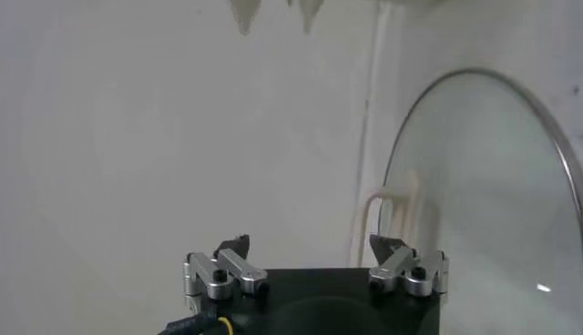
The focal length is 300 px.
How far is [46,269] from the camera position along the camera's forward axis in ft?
1.926

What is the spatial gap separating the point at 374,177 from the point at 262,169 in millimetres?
211

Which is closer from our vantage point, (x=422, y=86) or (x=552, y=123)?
(x=552, y=123)

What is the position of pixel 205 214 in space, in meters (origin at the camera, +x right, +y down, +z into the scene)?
(-0.172, 0.085, 0.578)

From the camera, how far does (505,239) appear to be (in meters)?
0.184

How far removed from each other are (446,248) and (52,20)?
70.4 centimetres

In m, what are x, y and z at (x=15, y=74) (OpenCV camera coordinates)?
(-0.505, -0.174, 0.538)

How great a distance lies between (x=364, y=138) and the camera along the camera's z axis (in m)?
0.548

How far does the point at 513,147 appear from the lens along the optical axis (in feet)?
0.605

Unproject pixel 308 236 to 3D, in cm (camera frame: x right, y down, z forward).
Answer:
(2.7, 12.9, 58.7)

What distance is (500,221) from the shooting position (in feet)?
0.623

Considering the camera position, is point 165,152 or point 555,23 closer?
point 555,23

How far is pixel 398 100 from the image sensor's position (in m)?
0.391

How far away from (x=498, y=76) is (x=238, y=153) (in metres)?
0.438

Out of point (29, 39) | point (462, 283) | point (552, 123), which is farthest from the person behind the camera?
point (29, 39)

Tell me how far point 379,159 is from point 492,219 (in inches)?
10.14

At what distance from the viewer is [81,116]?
1.804 feet

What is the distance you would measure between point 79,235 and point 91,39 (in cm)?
36.9

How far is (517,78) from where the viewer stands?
185 mm

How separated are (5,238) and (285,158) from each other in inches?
22.33

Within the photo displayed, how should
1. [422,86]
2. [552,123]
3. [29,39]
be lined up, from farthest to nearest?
[29,39] → [422,86] → [552,123]

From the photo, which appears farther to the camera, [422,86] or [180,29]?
[180,29]

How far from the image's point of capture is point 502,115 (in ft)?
0.641
